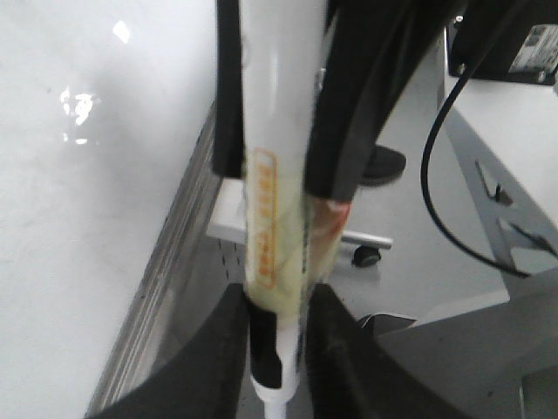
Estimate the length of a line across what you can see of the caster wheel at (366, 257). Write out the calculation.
Physical span ~ 7.2 cm
Opposite edges: (353, 257), (380, 257)
Apparent span = 380 - 353 = 27 px
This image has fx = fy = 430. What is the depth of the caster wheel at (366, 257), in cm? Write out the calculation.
Depth = focal length * physical span / apparent span = 430 * 7.2 / 27 = 114.7 cm
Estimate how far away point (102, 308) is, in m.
0.173
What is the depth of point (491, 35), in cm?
36.6
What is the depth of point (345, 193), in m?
0.099
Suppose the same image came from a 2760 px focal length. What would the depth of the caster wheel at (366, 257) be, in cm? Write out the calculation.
Depth = focal length * physical span / apparent span = 2760 * 7.2 / 27 = 736.0 cm
